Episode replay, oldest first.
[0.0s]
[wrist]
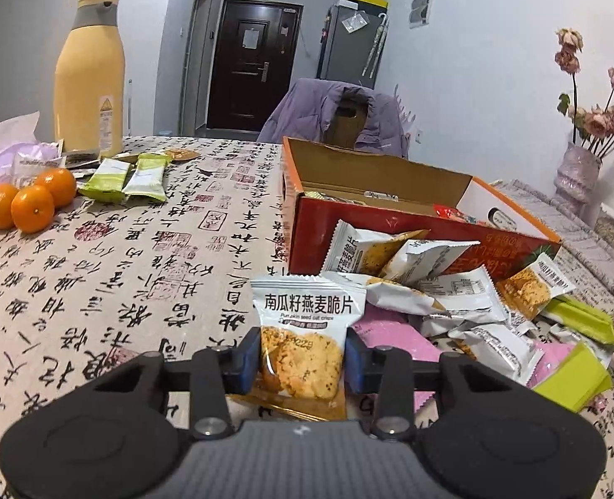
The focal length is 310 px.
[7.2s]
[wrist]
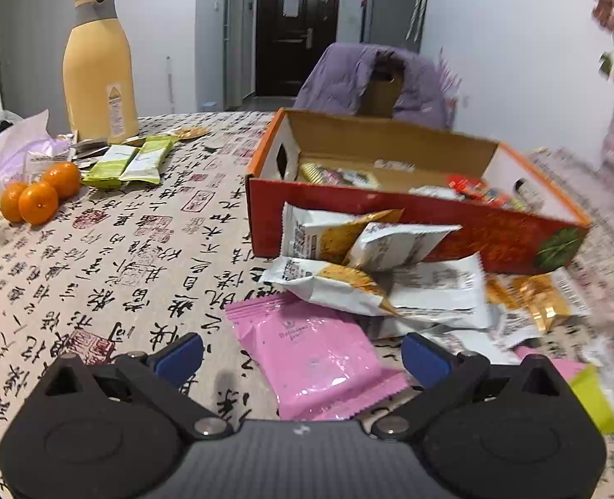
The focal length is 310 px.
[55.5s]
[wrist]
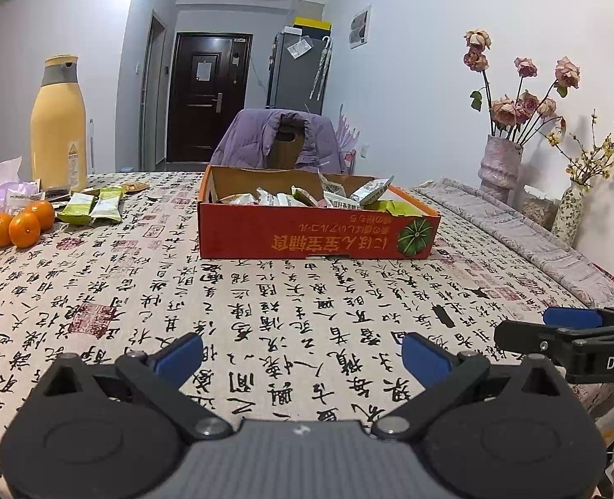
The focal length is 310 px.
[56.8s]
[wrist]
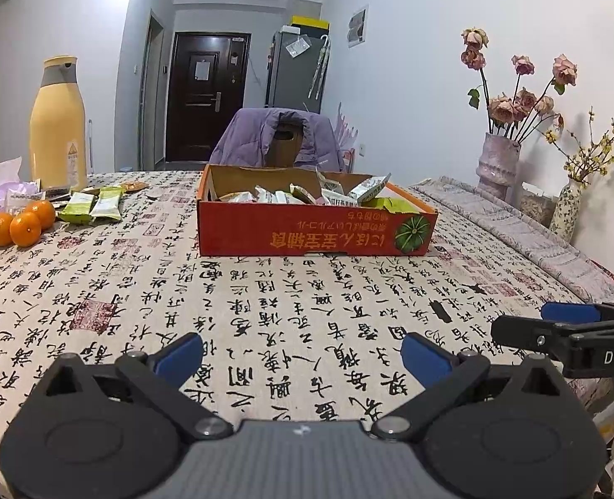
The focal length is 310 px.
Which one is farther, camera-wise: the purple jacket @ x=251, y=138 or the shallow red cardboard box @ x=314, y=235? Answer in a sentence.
In terms of distance to the camera, between the purple jacket @ x=251, y=138 and the shallow red cardboard box @ x=314, y=235 the larger belongs to the purple jacket.
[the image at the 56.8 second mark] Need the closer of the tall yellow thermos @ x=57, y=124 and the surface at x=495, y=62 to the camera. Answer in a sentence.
Of the tall yellow thermos @ x=57, y=124 and the surface at x=495, y=62, the camera is closer to the tall yellow thermos @ x=57, y=124.
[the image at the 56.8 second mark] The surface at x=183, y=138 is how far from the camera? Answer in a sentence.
The photo places the surface at x=183, y=138 at a depth of 4410 mm.
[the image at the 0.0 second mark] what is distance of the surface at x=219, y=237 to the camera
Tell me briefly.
The depth of the surface at x=219, y=237 is 297 mm.
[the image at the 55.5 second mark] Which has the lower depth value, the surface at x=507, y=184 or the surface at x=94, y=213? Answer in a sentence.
Of the two, the surface at x=507, y=184 and the surface at x=94, y=213, the one nearest the camera is the surface at x=94, y=213.
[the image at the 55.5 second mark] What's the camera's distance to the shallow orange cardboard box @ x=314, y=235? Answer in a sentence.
The range from the camera to the shallow orange cardboard box @ x=314, y=235 is 383 mm.
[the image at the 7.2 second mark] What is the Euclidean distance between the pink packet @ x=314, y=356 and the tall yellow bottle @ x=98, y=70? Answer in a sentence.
From the pink packet @ x=314, y=356 to the tall yellow bottle @ x=98, y=70 it is 558 mm.
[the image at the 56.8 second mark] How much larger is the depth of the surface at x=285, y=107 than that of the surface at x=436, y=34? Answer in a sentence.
Subtracting the depth of the surface at x=436, y=34 from that of the surface at x=285, y=107 gives 1817 mm.
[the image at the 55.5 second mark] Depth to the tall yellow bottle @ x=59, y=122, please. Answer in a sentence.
The camera sees the tall yellow bottle @ x=59, y=122 at a depth of 443 mm.
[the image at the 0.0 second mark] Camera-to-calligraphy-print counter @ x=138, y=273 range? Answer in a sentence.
From the lens, the calligraphy-print counter @ x=138, y=273 is about 226 mm away.
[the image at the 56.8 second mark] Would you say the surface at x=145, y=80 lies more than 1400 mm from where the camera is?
Yep
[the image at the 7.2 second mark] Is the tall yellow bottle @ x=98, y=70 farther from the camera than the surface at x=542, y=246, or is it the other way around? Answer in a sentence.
Looking at the tall yellow bottle @ x=98, y=70 and the surface at x=542, y=246, the one further back is the tall yellow bottle @ x=98, y=70.
